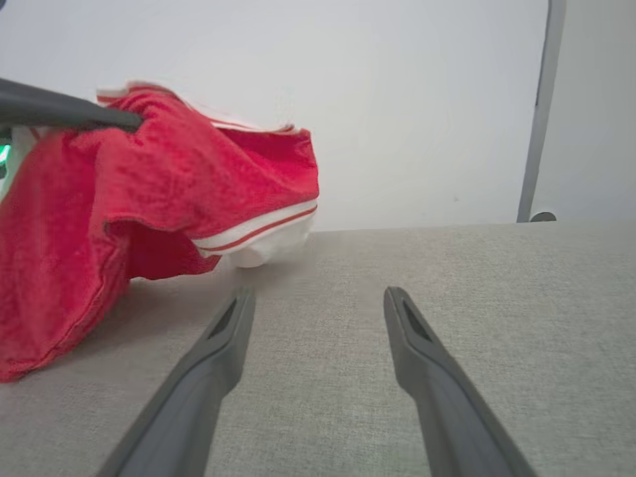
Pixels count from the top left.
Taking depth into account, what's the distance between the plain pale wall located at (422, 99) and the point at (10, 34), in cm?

73.3

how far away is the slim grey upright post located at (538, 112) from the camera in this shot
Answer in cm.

50.4

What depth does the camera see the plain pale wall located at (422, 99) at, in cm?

51.7

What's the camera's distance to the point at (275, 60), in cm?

52.4

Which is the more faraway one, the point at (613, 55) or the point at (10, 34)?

point at (10, 34)

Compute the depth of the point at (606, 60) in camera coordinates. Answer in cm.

45.8

